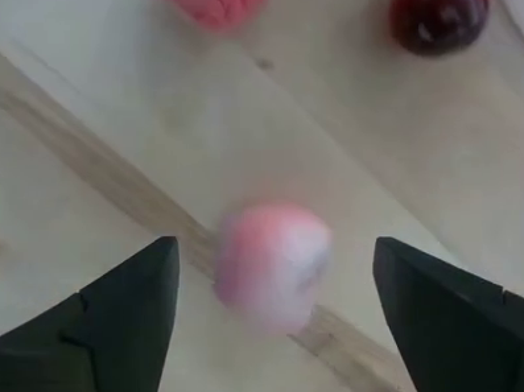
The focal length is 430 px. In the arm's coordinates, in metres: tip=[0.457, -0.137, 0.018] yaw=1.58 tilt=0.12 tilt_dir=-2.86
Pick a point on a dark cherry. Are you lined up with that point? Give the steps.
Dark cherry: pixel (437, 5)
Spot straight below the gripper: (290, 257)
Gap right in the picture ≈ 0.034 m
Gap up in the picture ≈ 0.062 m
Picture right, in the arm's axes = (cos(yaw), sin(yaw)) = (cos(1.58), sin(1.58)) = (-0.009, 1.000)
Picture up, in the arm's axes = (-sin(yaw), cos(yaw)) = (-1.000, -0.009)
Move = gap right * picture right + gap up * picture up = 0.034 * (-0.009, 1.000) + 0.062 * (-1.000, -0.009) = (-0.062, 0.033) m
Target = tip + move = (0.457, -0.137) + (-0.062, 0.033) = (0.395, -0.104) m
Distance to move = sqrt((-0.062)^2 + 0.033^2) = 0.070 m
Lined up (within 0.02 m)? 0.070 >= 0.02, so no
